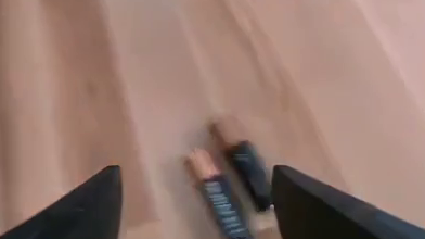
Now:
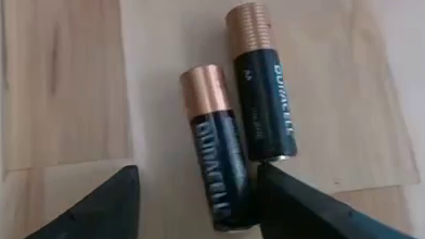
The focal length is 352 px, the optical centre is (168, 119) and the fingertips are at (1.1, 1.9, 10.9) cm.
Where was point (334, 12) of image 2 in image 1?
[271, 99]
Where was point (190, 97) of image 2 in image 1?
[193, 170]
